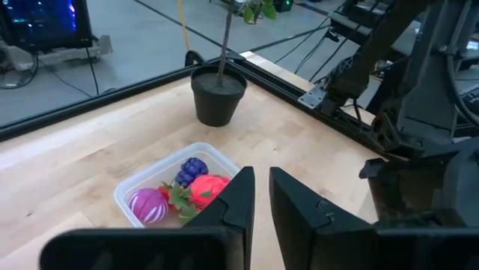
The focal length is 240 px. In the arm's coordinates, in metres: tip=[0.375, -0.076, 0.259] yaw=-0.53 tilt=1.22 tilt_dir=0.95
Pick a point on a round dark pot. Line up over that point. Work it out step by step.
Round dark pot: at (217, 100)
Going straight down, the gripper lands: below the image
Gap right in the image ≈ -0.016 m
Gap up in the image ≈ 0.349 m
Image right, in the arm's axes = (cos(yaw), sin(yaw)) = (cos(-0.53), sin(-0.53)) = (0.863, -0.506)
Image up, in the arm's axes = (-sin(yaw), cos(yaw)) = (0.506, 0.863)
Move = gap right × image right + gap up × image up = -0.016 × (0.863, -0.506) + 0.349 × (0.506, 0.863) = (0.163, 0.309) m
Goal = tip + move = (0.375, -0.076) + (0.163, 0.309) = (0.538, 0.233) m
Distance to move = √(0.163² + 0.309²) = 0.349 m
Lined up before the move (within 0.02 m)? 0.349 ≥ 0.02, so no
